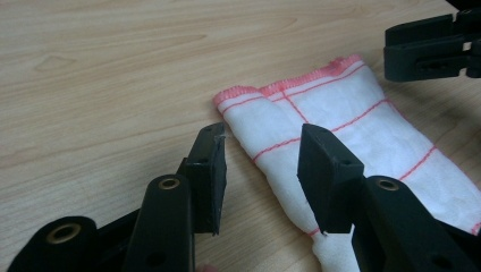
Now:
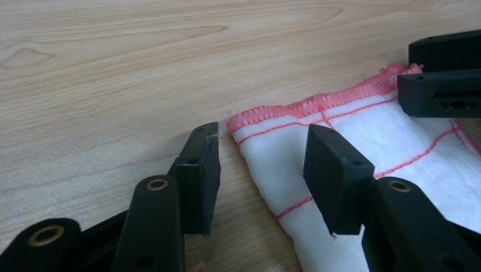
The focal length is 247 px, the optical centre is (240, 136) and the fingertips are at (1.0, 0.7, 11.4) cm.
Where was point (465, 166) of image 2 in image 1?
[394, 121]
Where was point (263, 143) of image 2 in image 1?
[241, 110]
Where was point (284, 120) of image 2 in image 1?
[255, 95]
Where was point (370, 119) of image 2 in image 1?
[318, 94]
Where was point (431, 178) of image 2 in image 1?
[366, 132]
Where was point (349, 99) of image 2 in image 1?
[302, 82]
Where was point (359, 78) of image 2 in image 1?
[310, 69]
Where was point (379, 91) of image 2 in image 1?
[326, 74]
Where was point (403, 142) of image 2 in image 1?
[345, 108]
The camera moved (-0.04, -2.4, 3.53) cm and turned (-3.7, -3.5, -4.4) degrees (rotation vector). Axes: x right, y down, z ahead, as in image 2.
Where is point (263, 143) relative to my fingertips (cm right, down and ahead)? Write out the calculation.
Match in image 1: (241, 110)
Lens distortion: small
Corrected for the turn = (241, 110) rotated by (3.7, 3.5, 4.4) degrees = (259, 94)
Shift in y = 94 - 143 = -49 px
Pixels from centre = 94 - 136 = -42 px
Depth = (focal length * move down - pixels from centre * move ahead) / shift = (247 * (-2.4) - (-42) * 3.53) / (-49) = (-592.8 - (-148.26)) / (-49) = -444.54 / (-49) = 9.1 cm
Right of the camera = (x - centre x) * depth / focal length = (263 - 240) * 9.1 / 247 = 0.8 cm
Down from the camera = (y - centre y) * depth / focal length = (143 - 136) * 9.1 / 247 = 0.3 cm
From the fingertips = (right, down, depth) - fingertips = (0.8, 0.3, 9.1) - (1.0, 0.7, 11.4) = (-0.2, -0.4, -2.3) cm
Between the fingers? maybe
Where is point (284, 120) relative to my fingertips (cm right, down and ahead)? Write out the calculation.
Match in image 1: (255, 95)
Lens distortion: small
Corrected for the turn = (255, 95) rotated by (3.7, 3.5, 4.4) degrees = (274, 80)
Shift in y = 80 - 120 = -40 px
Pixels from centre = 80 - 136 = -56 px
Depth = (focal length * move down - pixels from centre * move ahead) / shift = (247 * (-2.4) - (-56) * 3.53) / (-40) = (-592.8 - (-197.68)) / (-40) = -395.12 / (-40) = 9.9 cm
Right of the camera = (x - centre x) * depth / focal length = (284 - 240) * 9.9 / 247 = 1.8 cm
Down from the camera = (y - centre y) * depth / focal length = (120 - 136) * 9.9 / 247 = -0.6 cm
From the fingertips = (right, down, depth) - fingertips = (1.8, -0.6, 9.9) - (1.0, 0.7, 11.4) = (0.8, -1.3, -1.5) cm
Between the fingers? maybe
